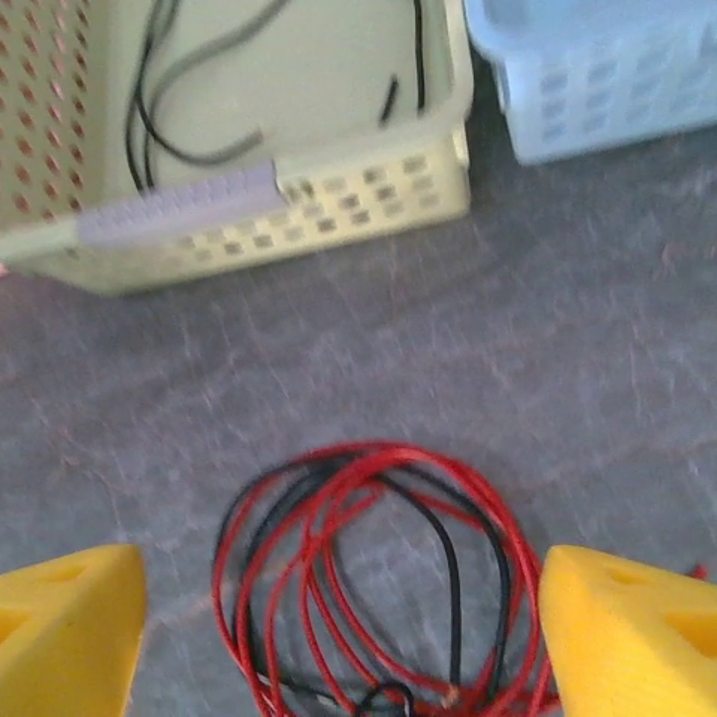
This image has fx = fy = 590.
Prompt: Could the gripper sweep through the whole left half of the photo and hit the part of the blue perforated plastic basket located at column 605, row 90?
Response: No.

Prompt: If the camera had to dodge the blue perforated plastic basket located at column 605, row 90, which way should it dodge, left or right?
Response: Left.

